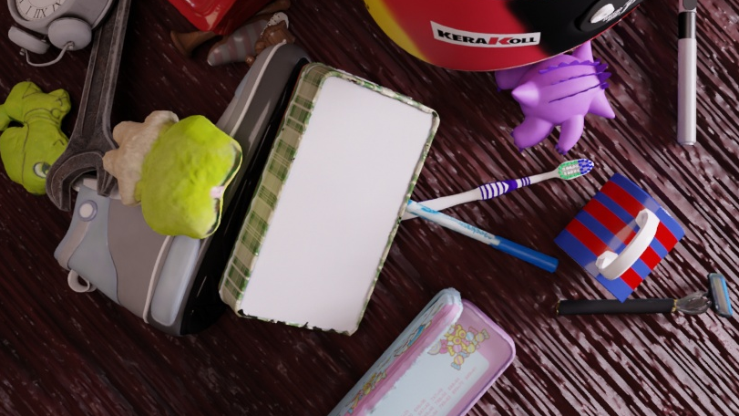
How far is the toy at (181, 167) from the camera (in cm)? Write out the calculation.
Opposite edges: (103, 162), (242, 162)
True size across the line of sight ≈ 10.4 cm
Size in the image = 242 - 103 = 139 px
Focal length ≈ 840 px
Distance = focal length × true size / size in the image = 840 × 10.4 / 139 = 62.8 cm
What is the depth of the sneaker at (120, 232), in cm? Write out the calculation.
Opposite edges: (275, 45), (179, 336)
True size across the line of sight ≈ 25.3 cm
Size in the image = √((275 - 179)² + (336 - 45)²) = 306 px
Distance = focal length × true size / size in the image = 840 × 25.3 / 306 = 69.5 cm
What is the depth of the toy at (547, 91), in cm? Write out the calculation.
Opposite edges: (511, 135), (609, 103)
True size across the line of sight ≈ 8.5 cm
Size in the image = √((609 - 511)² + (135 - 103)²) = 103 px
Distance = focal length × true size / size in the image = 840 × 8.5 / 103 = 69.3 cm
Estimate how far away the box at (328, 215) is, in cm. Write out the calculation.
Opposite edges: (376, 83), (284, 324)
True size across the line of sight ≈ 20.6 cm
Size in the image = √((376 - 284)² + (324 - 83)²) = 258 px
Distance = focal length × true size / size in the image = 840 × 20.6 / 258 = 67.1 cm
